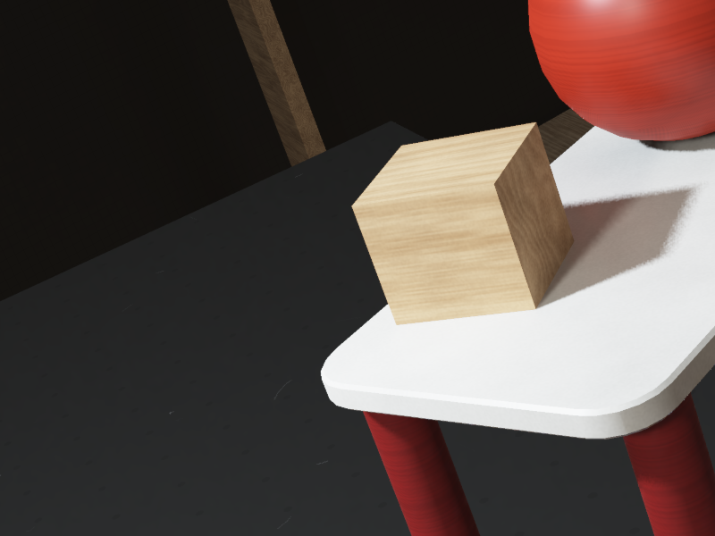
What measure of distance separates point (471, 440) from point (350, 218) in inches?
14.55

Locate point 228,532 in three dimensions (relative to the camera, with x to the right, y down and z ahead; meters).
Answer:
(-0.067, 0.137, 0.842)

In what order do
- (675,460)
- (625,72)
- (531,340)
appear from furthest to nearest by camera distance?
(625,72) > (531,340) > (675,460)

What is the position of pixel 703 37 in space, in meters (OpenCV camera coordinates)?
(0.093, -0.062, 0.434)

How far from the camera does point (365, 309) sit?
40.66 inches

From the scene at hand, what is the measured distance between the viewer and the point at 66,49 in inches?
122.77

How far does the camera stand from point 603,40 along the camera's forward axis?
17.40 inches

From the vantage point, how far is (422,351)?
0.412 m

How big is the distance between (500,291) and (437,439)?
0.155 feet

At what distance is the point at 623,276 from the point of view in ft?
1.350

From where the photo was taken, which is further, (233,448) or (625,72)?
(233,448)

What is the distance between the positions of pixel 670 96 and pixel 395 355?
107mm

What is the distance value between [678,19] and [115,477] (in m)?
0.587

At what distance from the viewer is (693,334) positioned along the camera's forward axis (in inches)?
14.69

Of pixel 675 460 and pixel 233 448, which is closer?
pixel 675 460

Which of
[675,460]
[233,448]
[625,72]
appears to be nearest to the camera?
[675,460]

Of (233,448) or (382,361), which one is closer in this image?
(382,361)

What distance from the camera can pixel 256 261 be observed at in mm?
1172

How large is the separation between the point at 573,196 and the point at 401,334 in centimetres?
7.7

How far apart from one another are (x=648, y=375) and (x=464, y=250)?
6.7 centimetres

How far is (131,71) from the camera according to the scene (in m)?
3.193

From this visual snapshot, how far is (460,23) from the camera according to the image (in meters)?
3.551

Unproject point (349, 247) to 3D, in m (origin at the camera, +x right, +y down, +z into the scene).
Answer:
(-0.006, -0.015, 1.136)
